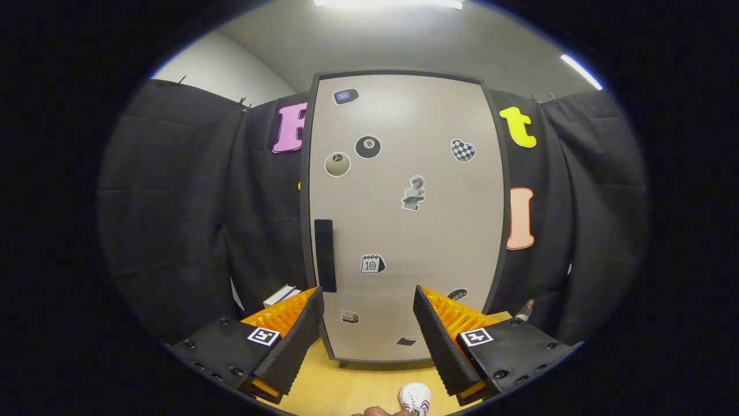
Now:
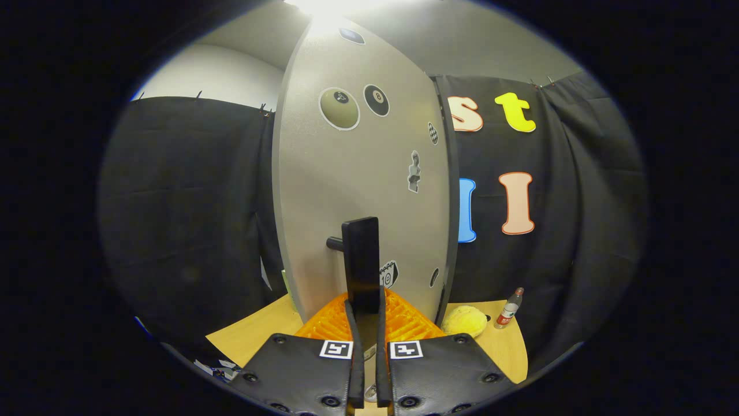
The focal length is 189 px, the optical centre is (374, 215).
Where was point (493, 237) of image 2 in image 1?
hidden
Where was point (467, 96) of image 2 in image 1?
hidden
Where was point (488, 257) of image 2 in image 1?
hidden
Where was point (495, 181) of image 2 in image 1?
hidden
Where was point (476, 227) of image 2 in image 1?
hidden
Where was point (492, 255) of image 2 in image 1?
hidden
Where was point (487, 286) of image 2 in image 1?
hidden
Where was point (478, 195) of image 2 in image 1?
hidden
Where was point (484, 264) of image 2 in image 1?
hidden
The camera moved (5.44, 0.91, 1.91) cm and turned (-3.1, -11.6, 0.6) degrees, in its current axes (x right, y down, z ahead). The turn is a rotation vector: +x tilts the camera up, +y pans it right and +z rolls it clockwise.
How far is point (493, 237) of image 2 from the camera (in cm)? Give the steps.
Same point in image 1: hidden, so can't triangulate
Depth ≈ 65.2 cm
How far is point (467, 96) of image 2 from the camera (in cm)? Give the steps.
Same point in image 1: hidden, so can't triangulate
Depth ≈ 58.9 cm
